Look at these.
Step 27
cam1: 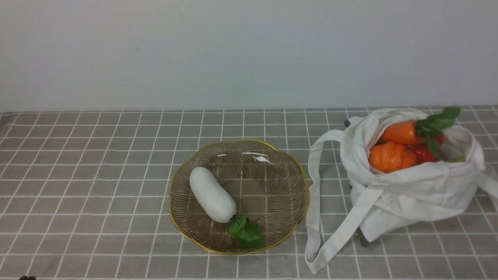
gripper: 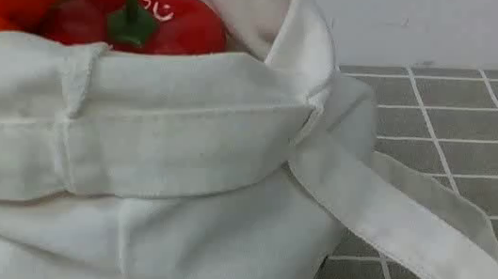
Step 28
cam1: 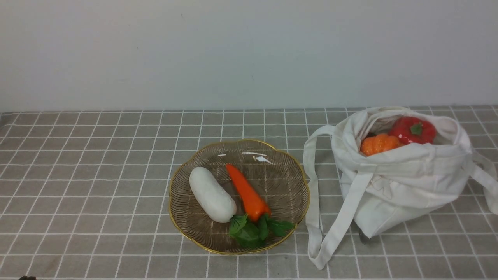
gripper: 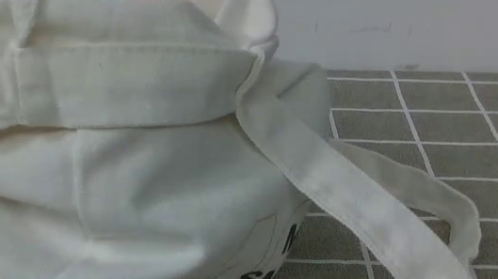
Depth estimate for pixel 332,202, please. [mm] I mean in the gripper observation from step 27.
305 mm.
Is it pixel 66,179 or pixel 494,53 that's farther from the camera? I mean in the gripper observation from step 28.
Pixel 494,53.
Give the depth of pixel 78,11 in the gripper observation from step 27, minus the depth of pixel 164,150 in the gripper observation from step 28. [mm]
57 mm.
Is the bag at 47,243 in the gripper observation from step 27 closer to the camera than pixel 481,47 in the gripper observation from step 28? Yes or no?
Yes.
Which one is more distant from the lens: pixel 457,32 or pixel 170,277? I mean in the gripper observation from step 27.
Pixel 457,32.
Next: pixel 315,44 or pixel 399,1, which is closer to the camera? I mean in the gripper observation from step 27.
Pixel 315,44.
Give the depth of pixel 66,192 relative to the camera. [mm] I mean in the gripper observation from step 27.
280 mm.
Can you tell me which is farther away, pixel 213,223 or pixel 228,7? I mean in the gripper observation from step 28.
Pixel 228,7.
